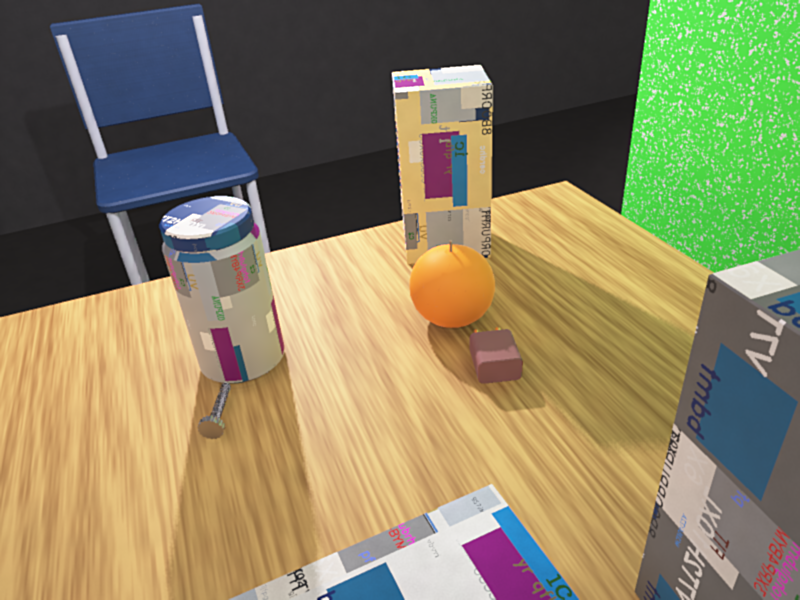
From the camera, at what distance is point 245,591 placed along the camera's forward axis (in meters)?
0.373

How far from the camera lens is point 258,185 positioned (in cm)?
290.3

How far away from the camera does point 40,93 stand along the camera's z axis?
8.093 ft

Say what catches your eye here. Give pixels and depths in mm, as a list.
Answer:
- jar (223, 288): 472 mm
- bolt (213, 422): 467 mm

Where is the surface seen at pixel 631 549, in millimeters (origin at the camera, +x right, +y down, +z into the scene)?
(137, 147, 378)

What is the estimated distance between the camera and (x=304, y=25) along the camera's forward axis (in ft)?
8.959

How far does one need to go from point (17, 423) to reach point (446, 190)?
42.0 centimetres

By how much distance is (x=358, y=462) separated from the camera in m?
0.449

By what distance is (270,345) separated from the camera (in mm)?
522

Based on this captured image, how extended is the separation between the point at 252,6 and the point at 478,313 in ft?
8.160

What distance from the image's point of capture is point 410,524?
40.3 cm

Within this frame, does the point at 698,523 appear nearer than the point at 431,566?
Yes

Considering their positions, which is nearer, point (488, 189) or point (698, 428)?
point (698, 428)

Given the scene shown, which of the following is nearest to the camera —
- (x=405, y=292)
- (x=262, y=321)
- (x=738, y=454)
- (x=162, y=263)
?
(x=738, y=454)

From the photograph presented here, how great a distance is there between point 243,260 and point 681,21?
1.838 ft

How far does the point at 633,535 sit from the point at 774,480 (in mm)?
170

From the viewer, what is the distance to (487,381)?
505mm

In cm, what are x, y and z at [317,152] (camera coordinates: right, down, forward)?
(-39.1, -69.9, 303.5)
